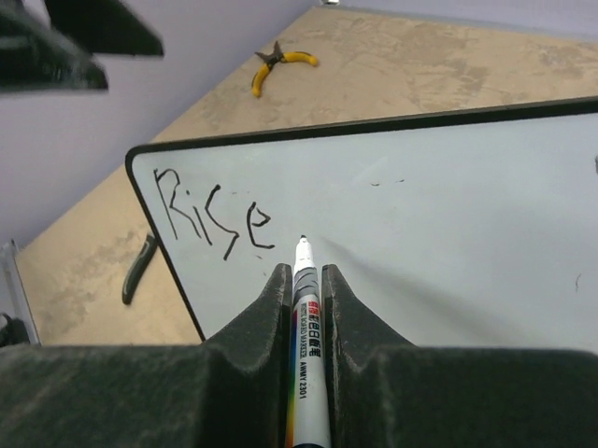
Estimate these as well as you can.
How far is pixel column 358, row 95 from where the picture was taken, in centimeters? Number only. 56.5
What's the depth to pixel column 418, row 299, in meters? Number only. 0.232
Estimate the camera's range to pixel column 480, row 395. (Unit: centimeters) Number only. 3.2
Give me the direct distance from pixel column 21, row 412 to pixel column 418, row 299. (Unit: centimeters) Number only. 22.2
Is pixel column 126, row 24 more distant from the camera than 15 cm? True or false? true
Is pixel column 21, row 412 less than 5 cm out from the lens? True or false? true
